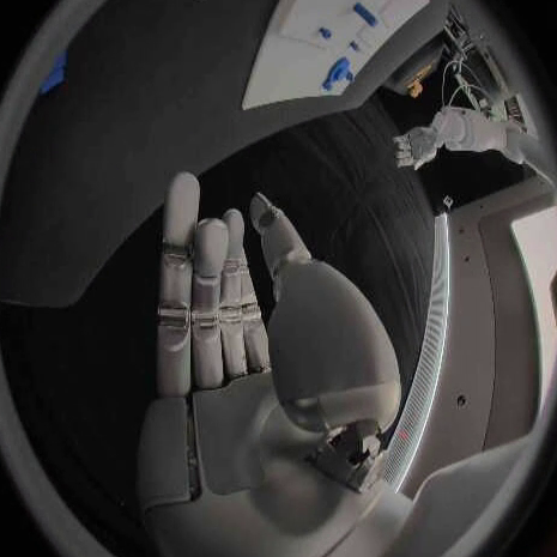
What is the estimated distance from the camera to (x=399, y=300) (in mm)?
1023

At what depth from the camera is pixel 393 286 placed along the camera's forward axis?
999 millimetres

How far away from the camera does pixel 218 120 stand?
0.19 m

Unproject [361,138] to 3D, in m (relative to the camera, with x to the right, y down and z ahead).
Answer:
(0.725, -0.975, 1.091)

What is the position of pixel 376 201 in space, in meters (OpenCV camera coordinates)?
(0.742, -0.461, 1.030)

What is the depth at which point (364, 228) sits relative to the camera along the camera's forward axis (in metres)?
0.92

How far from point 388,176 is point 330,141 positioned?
0.78 metres

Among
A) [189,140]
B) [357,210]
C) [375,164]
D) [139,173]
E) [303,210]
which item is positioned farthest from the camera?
[375,164]

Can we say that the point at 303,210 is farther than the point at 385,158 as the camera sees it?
No

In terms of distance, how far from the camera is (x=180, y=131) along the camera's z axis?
15.2 centimetres

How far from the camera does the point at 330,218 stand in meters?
0.80

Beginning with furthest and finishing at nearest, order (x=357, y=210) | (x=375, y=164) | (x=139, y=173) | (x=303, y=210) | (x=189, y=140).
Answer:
1. (x=375, y=164)
2. (x=357, y=210)
3. (x=303, y=210)
4. (x=189, y=140)
5. (x=139, y=173)

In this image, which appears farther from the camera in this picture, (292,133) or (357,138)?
(357,138)

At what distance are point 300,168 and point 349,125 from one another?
810 mm

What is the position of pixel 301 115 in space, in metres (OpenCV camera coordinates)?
(0.066, -0.363, 0.357)

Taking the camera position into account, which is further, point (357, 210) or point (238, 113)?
point (357, 210)

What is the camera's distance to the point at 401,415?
3.083ft

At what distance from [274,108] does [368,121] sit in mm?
1750

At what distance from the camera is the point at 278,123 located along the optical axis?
324mm

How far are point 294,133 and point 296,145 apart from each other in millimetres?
74

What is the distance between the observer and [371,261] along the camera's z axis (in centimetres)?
91.5

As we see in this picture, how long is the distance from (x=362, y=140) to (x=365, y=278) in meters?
1.01

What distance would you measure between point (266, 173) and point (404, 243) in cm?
127.4
